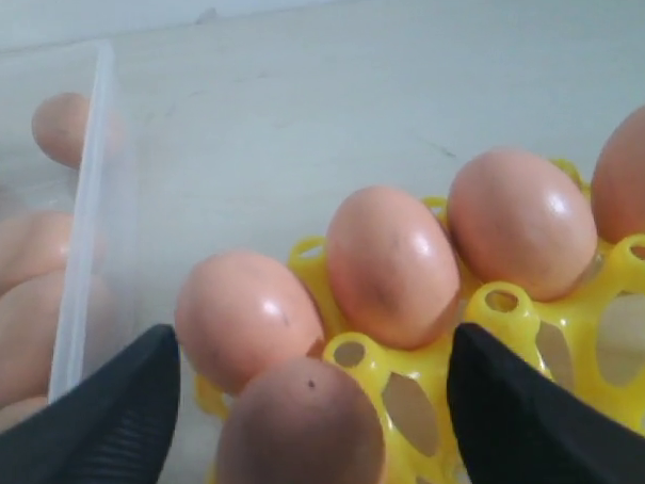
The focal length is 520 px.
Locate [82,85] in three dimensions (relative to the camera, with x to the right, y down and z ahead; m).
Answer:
(-0.143, -0.094, 0.312)

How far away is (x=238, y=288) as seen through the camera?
0.148 m

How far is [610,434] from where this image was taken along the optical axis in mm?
75

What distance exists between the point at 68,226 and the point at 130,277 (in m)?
0.036

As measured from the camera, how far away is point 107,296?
0.649 ft

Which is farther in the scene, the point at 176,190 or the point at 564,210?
the point at 176,190

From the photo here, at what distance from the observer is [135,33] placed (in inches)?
18.23

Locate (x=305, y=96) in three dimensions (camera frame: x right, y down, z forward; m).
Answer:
(-0.011, -0.097, 0.348)

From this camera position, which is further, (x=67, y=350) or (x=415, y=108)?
(x=415, y=108)

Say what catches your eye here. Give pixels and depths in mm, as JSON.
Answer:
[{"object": "egg", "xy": [300, 435], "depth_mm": 101}]

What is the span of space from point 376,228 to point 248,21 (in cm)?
34.8

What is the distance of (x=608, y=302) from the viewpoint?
0.516ft

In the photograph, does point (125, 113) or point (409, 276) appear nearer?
point (409, 276)

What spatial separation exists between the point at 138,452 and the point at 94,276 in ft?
0.332

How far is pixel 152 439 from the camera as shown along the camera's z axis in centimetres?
10.6

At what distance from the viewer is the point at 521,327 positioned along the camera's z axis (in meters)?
0.146

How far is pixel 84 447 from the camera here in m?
0.077

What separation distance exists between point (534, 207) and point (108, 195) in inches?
6.88
